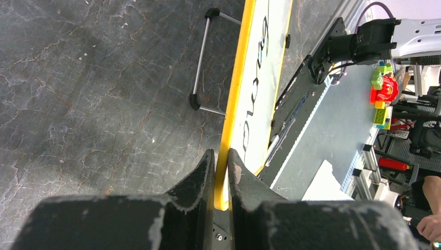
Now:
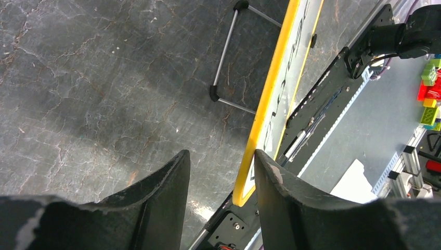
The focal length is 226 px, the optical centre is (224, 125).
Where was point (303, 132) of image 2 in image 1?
[277, 136]
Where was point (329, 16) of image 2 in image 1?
[293, 26]
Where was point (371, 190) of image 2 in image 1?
[339, 188]
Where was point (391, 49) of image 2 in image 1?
[348, 57]
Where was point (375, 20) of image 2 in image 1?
[331, 31]
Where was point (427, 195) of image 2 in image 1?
[385, 188]
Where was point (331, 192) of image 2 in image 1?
[305, 193]
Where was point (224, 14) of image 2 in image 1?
[196, 22]
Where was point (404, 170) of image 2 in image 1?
[365, 167]
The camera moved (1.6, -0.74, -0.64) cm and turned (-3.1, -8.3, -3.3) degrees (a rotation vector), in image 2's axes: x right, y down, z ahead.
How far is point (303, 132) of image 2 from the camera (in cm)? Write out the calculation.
In image 1: (277, 136)
Lens distortion: small
Corrected for the turn = (277, 136) rotated by (3.1, 8.3, 3.3) degrees = (312, 128)
Disparity in x = 312 - 303 = 9 px, too small to triangulate
Depth: about 48.0 cm
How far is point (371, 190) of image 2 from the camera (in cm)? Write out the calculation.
In image 1: (339, 188)
Lens distortion: small
Corrected for the turn = (339, 188) rotated by (3.1, 8.3, 3.3) degrees = (378, 188)
Disparity in x = 378 - 371 = 7 px, too small to triangulate
Depth: about 69.8 cm
